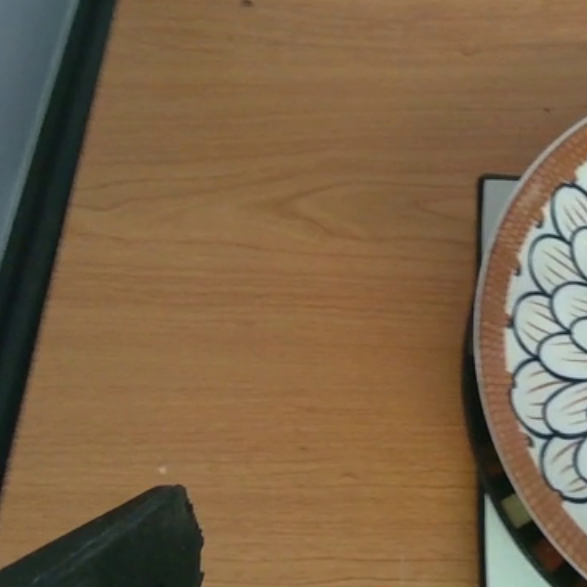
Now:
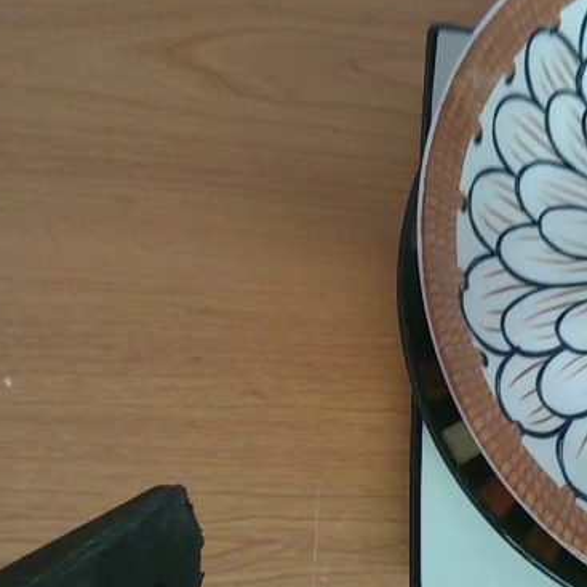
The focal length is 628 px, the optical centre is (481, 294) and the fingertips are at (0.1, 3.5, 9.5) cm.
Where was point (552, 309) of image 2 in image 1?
[584, 399]
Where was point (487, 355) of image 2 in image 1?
[532, 439]
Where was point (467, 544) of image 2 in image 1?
out of view
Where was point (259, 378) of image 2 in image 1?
[353, 462]
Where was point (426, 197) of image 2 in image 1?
[480, 321]
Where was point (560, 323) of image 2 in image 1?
out of view
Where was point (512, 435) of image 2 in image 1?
[554, 501]
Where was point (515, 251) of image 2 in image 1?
[552, 355]
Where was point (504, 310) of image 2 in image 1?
[545, 402]
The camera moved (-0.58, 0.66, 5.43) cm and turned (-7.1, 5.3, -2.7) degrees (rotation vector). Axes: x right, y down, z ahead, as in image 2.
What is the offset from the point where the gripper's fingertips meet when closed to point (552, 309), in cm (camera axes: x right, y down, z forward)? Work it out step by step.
Match in image 1: (584, 399)
Lens distortion: small
Corrected for the turn = (584, 399) rotated by (7.1, -5.3, 2.7) degrees = (521, 323)
Disparity in x = 521 − 552 = -31 px
Pixels from centre = 521 − 481 = 40 px
Depth = (focal length × move right − pixels from centre × move ahead) / disparity = (628 × (-0.58) − 40 × 5.43) / (-31) = (-364.24 − 217.2) / (-31) = -581.44 / (-31) = 18.8 cm
Right of the camera = (x − centre x) × depth / focal length = (552 − 481) × 18.8 / 628 = 2.1 cm
Down from the camera = (y − centre y) × depth / focal length = (309 − 294) × 18.8 / 628 = 0.4 cm
Offset = (right, down, depth) − fingertips = (2.1, 0.4, 18.8) − (0.1, 3.5, 9.5) = (2.0, -3.1, 9.3) cm
Between the fingers? no
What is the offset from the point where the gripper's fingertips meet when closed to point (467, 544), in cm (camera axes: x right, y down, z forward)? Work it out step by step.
Match in image 1: out of view, so can't triangulate
Depth by eye ≈ 19.8 cm
Right of the camera = (x − centre x) × depth / focal length = (467 − 481) × 19.8 / 628 = -0.4 cm
Down from the camera = (y − centre y) × depth / focal length = (544 − 294) × 19.8 / 628 = 7.9 cm
Offset = (right, down, depth) − fingertips = (-0.4, 7.9, 19.8) − (0.1, 3.5, 9.5) = (-0.5, 4.4, 10.3) cm
Between the fingers? no
